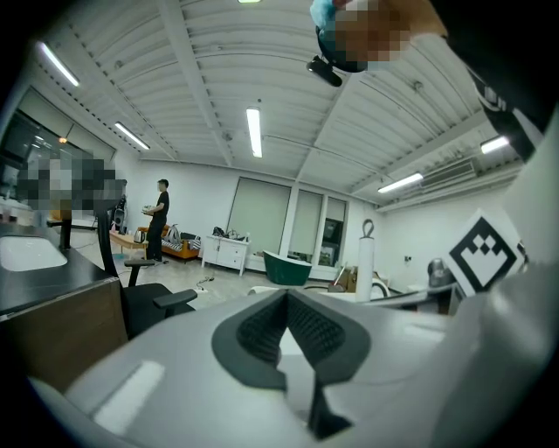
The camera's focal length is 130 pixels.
Which is more close to camera, the spot at pixel (197, 131) or the spot at pixel (303, 204)?
A. the spot at pixel (197, 131) B. the spot at pixel (303, 204)
-> A
Who's farther from the camera here, the spot at pixel (308, 234) or the spot at pixel (220, 232)?
A. the spot at pixel (308, 234) B. the spot at pixel (220, 232)
-> A
Ranking the spot at pixel (175, 151) and the spot at pixel (204, 272) by distance from the camera, which comes out farther?
A. the spot at pixel (175, 151) B. the spot at pixel (204, 272)
-> A
what depth is the spot at pixel (232, 169) at
A. 3.40 m B. 2.06 m
-> A
Find the real distance, not the image one, between the spot at pixel (308, 234) and the spot at pixel (303, 204).
A. 0.87 m B. 0.47 m
-> A
